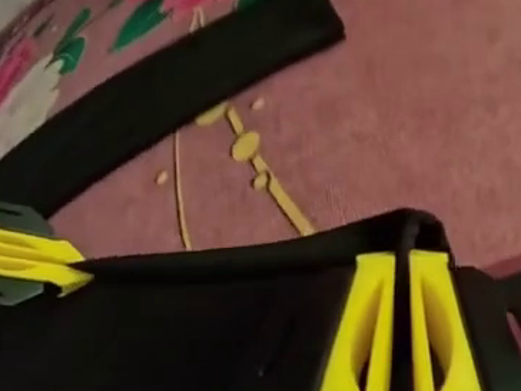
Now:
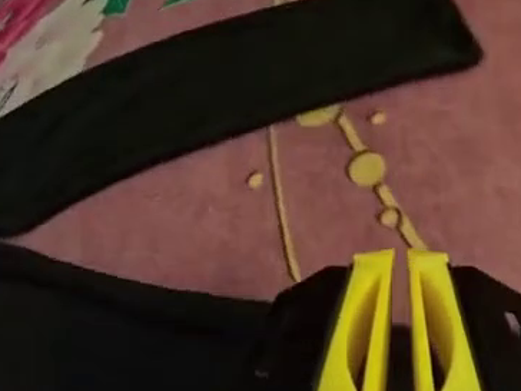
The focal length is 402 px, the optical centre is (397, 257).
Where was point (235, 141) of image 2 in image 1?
[149, 150]
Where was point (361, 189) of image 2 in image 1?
[240, 164]
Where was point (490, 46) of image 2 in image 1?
[357, 20]
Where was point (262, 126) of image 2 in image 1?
[169, 133]
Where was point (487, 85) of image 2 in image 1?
[351, 52]
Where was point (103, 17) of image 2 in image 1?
[59, 77]
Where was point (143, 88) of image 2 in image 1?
[86, 124]
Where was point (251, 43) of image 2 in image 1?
[164, 69]
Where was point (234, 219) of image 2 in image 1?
[146, 211]
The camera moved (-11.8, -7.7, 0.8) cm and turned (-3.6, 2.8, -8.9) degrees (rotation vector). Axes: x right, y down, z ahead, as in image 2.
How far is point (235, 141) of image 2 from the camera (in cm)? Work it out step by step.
Same point in image 1: (149, 150)
Lens distortion: too large to triangulate
Depth ≈ 37.5 cm
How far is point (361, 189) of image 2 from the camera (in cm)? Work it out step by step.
Same point in image 1: (240, 164)
Lens distortion: too large to triangulate
Depth ≈ 33.7 cm
